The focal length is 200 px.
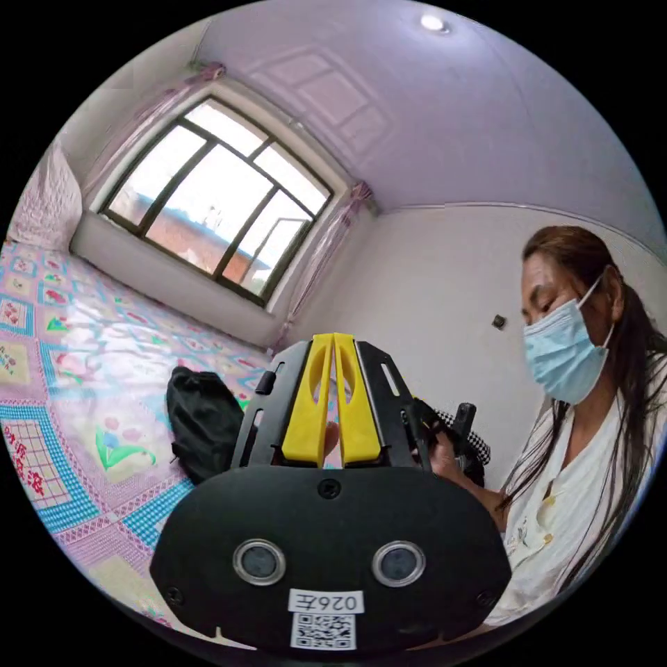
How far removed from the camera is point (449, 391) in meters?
1.166

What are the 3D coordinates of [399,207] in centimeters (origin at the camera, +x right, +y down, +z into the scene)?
(78.3, -162.5, 198.4)

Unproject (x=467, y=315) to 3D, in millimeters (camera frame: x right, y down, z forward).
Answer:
(947, -181, 1213)

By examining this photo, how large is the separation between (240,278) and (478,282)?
2135 millimetres

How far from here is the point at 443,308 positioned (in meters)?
1.352

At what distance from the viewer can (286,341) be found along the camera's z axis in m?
2.065

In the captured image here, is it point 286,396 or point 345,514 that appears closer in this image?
point 345,514

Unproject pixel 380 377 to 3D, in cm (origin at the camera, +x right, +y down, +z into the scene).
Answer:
(2.1, 1.7, 9.0)

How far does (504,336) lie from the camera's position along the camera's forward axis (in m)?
1.002

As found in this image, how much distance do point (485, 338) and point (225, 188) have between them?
2531 mm

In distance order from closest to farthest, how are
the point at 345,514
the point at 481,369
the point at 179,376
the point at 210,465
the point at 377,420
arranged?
the point at 345,514, the point at 377,420, the point at 210,465, the point at 179,376, the point at 481,369

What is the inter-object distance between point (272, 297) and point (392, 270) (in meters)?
1.267

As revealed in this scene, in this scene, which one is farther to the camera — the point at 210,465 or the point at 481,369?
the point at 481,369

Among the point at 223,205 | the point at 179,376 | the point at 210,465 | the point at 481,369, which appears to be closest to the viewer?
the point at 210,465

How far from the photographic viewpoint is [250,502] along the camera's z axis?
0.041m

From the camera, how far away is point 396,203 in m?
1.944

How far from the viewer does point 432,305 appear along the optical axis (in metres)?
1.420

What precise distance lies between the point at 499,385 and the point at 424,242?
56.07 inches

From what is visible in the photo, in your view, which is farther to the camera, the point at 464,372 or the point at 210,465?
the point at 464,372

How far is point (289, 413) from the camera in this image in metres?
0.075

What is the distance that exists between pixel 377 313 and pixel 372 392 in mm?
1733

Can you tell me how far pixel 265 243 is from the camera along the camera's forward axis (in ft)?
5.932

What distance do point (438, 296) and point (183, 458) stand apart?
1.723 metres
